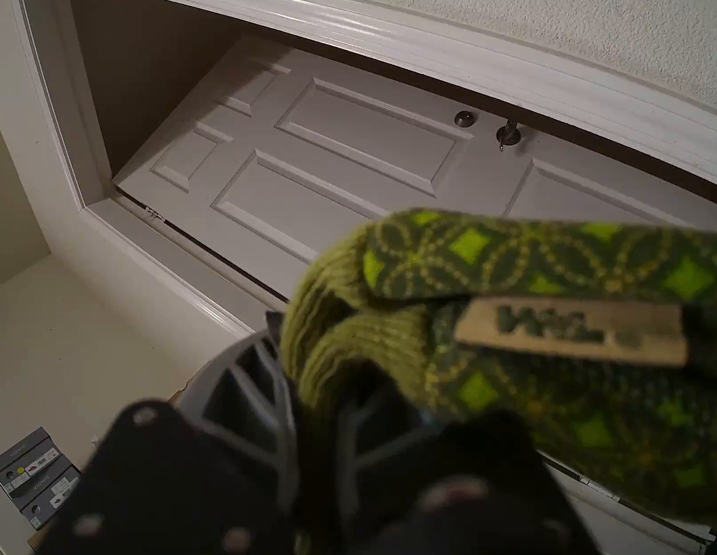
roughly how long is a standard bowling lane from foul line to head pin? about 60 feet (18 m)
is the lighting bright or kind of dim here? kind of dim
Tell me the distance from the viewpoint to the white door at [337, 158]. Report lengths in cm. about 131cm
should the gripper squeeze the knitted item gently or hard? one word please gently
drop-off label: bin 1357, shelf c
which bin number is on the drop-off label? bin 1357
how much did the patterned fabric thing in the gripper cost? i can't tell its price from a photo.
